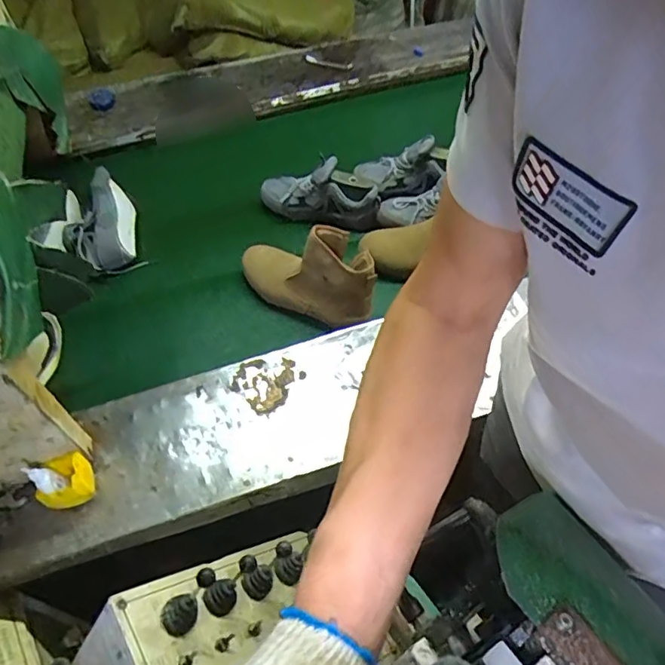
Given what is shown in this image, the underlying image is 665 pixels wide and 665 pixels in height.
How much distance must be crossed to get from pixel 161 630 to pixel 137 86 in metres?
1.297

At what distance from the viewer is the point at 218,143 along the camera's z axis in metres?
1.388

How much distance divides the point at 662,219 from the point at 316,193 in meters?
0.952

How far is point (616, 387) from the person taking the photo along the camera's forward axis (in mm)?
322

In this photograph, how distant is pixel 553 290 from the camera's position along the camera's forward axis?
30.2 centimetres

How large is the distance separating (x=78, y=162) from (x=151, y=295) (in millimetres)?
475

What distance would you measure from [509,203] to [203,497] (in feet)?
2.100

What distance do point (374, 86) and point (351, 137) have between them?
0.138m

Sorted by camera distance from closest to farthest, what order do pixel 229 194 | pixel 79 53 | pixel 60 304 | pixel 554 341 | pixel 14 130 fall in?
pixel 554 341 → pixel 14 130 → pixel 60 304 → pixel 229 194 → pixel 79 53

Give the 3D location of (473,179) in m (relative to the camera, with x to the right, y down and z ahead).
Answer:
(0.083, -0.091, 0.322)

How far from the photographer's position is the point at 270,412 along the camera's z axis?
86.8 cm

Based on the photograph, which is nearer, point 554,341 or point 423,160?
point 554,341

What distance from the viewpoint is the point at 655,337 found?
26.2 cm

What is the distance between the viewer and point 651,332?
0.262 m

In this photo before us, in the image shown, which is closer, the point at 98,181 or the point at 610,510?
the point at 610,510

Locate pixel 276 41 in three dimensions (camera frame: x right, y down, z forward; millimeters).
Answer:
(-197, -1021, 1915)

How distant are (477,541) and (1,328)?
57.3 cm

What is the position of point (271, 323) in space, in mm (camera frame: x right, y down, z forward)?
(-118, -17, 1046)

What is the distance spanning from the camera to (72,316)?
101.4 centimetres

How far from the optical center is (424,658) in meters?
0.547

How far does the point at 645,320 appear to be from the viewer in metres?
0.261

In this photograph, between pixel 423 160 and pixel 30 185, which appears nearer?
pixel 30 185

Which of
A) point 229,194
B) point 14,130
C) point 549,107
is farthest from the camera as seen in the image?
point 229,194
